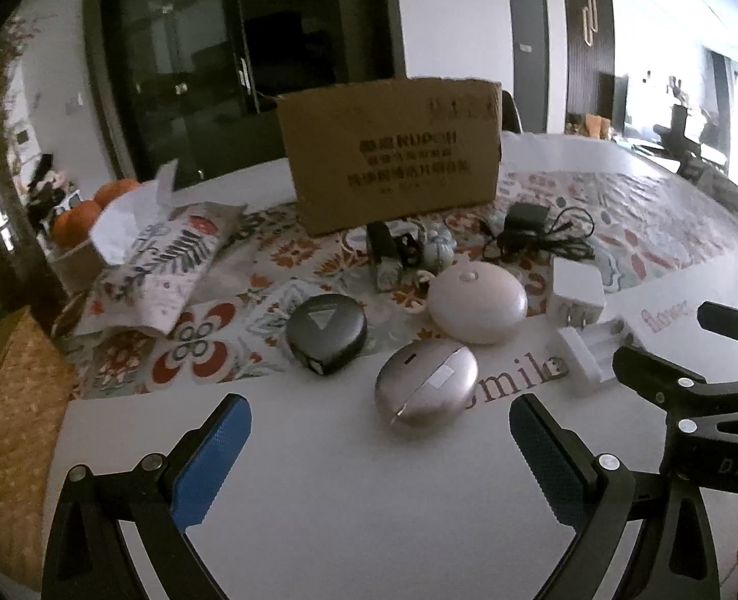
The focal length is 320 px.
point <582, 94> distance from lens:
188.8 centimeters
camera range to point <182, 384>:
20.2 centimeters
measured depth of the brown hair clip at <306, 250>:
can't see any brown hair clip
